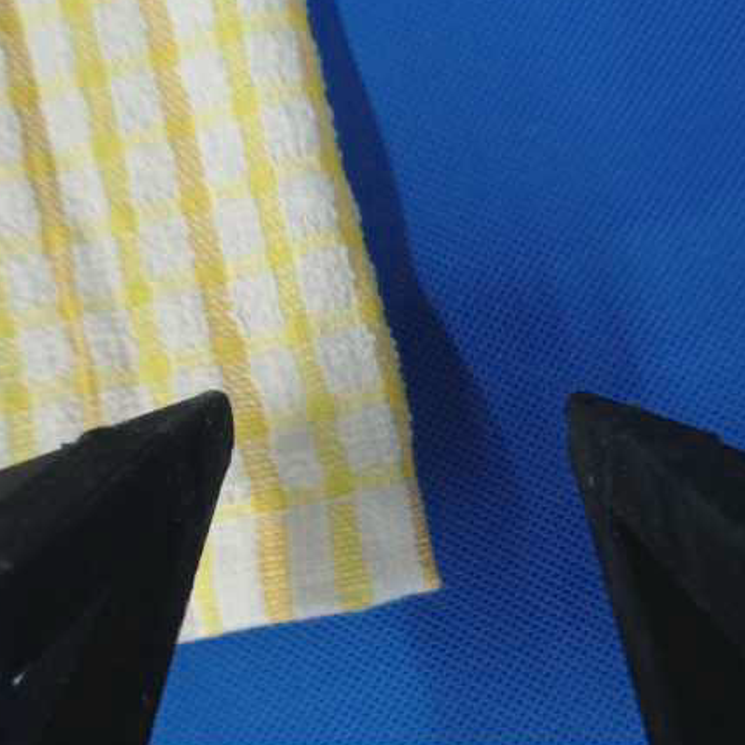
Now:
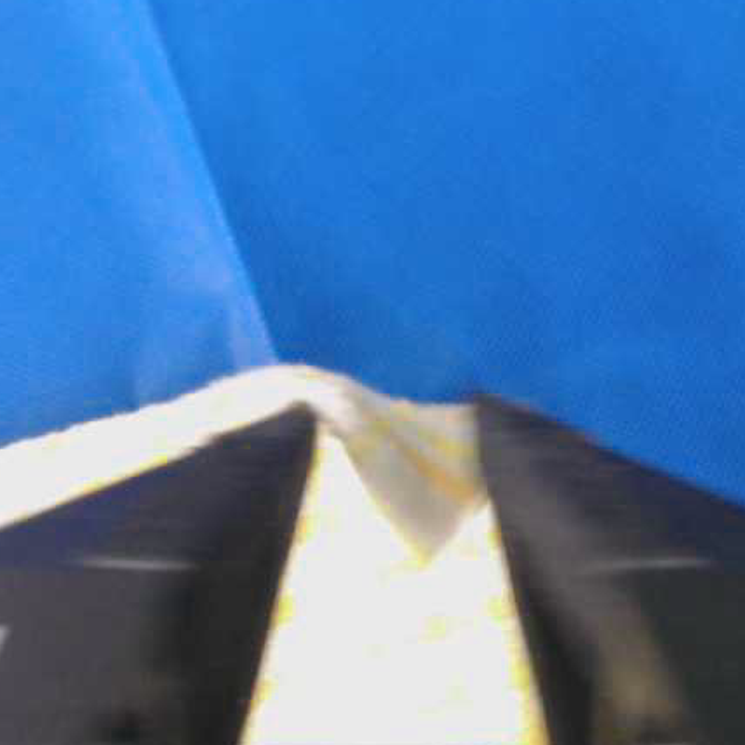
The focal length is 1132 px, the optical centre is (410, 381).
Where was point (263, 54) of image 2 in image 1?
out of view
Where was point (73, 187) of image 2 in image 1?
out of view
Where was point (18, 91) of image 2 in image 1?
out of view
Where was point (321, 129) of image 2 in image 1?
out of view
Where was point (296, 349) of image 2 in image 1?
out of view
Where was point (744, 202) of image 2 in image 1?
out of view
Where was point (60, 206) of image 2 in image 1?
out of view
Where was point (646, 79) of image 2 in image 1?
out of view
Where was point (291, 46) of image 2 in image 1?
out of view
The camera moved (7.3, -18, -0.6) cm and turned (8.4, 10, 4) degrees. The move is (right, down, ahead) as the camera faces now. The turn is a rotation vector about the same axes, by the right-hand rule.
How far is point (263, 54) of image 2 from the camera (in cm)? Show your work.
Match in image 1: out of view, so can't triangulate
Depth ~ 26.9 cm
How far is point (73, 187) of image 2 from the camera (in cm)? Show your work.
Match in image 1: out of view, so can't triangulate
Depth ~ 25.9 cm
